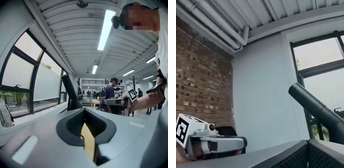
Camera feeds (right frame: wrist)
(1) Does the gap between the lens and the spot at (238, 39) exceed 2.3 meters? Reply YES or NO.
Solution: NO
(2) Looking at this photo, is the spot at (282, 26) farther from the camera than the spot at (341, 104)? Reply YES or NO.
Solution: YES
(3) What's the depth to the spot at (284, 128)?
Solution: 1.45 meters
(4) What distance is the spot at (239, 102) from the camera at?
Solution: 1.98 meters
